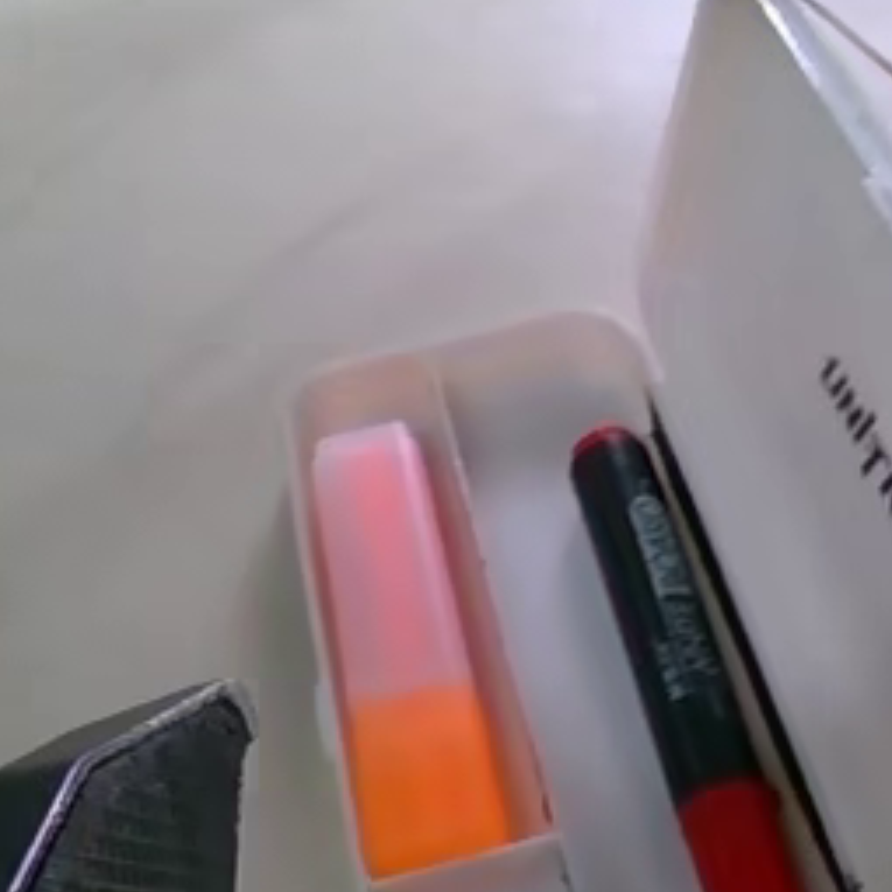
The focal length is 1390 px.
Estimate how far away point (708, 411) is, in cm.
28.4
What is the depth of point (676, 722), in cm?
26.2
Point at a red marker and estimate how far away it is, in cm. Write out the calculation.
Location: (729, 813)
Endpoints: (644, 715), (730, 686)
Size in the image = √((730 − 644)² + (715 − 686)²) = 91 px
Physical size ≈ 1.7 cm
Depth = focal length × physical size / size in the image = 1390 × 1.7 / 91 = 26.0 cm
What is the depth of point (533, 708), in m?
0.279
